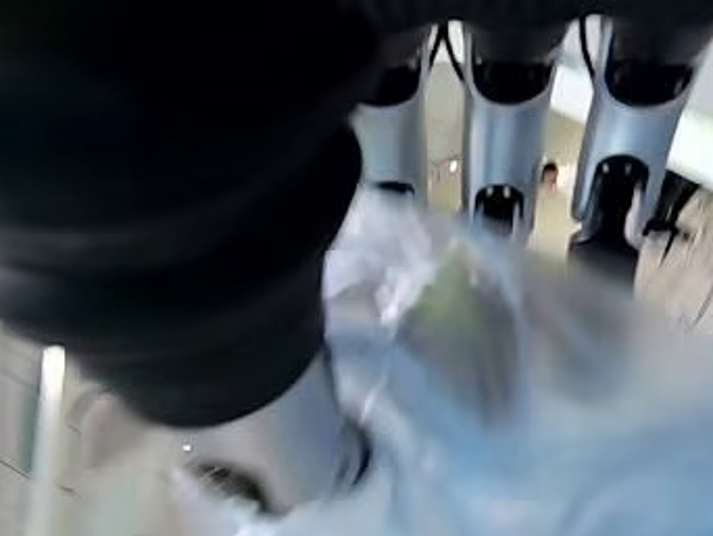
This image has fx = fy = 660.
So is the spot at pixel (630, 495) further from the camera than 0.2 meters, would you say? No.
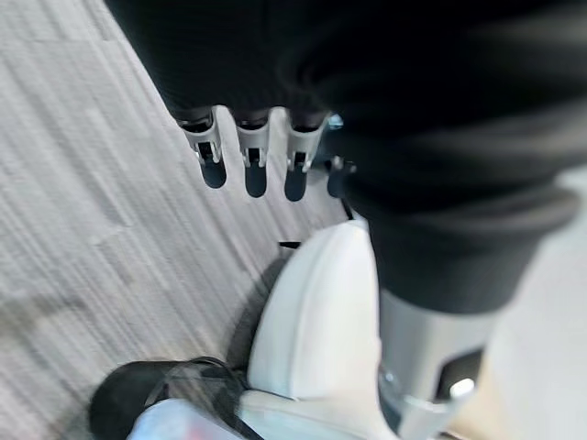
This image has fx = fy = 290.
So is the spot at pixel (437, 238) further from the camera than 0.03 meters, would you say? Yes.
